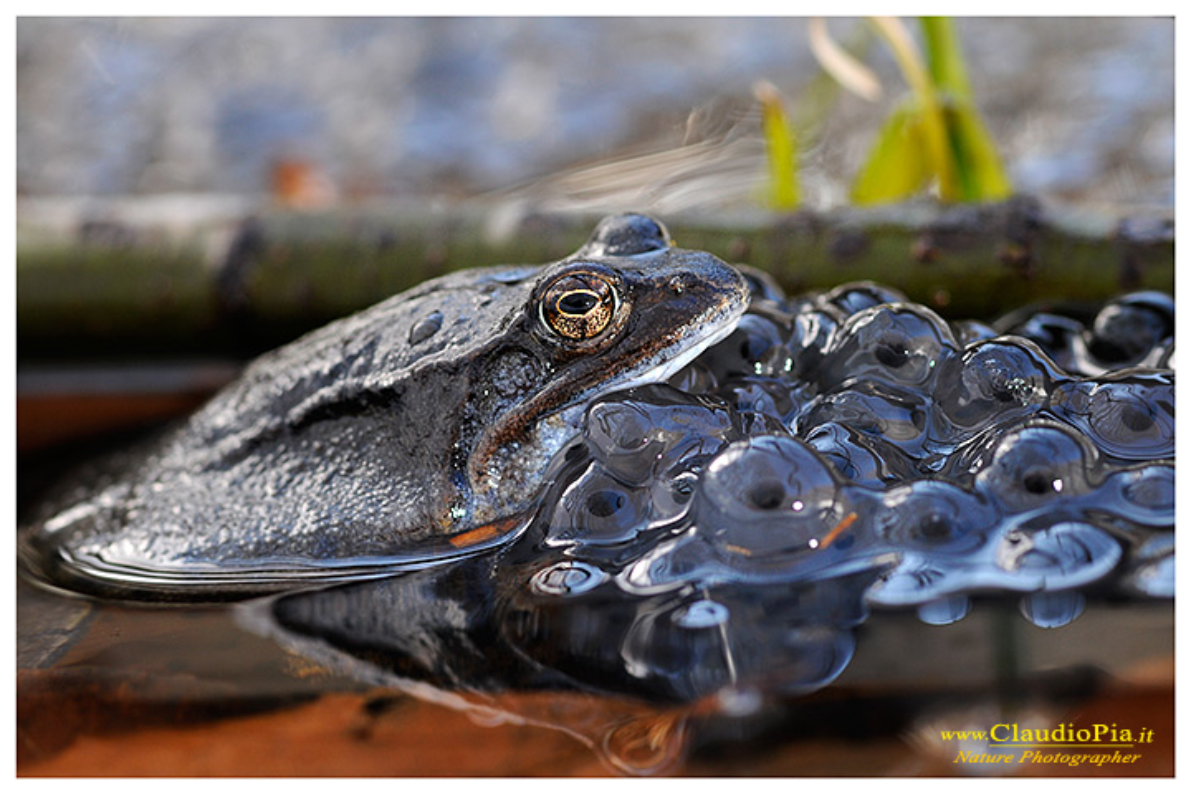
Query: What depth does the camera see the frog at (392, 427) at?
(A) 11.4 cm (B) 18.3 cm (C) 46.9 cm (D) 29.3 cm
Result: A
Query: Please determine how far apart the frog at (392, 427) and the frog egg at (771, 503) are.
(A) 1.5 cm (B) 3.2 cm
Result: B
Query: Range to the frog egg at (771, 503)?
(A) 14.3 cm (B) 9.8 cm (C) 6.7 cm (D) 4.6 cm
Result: B
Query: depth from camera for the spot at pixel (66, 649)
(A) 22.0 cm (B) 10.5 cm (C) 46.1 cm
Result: B
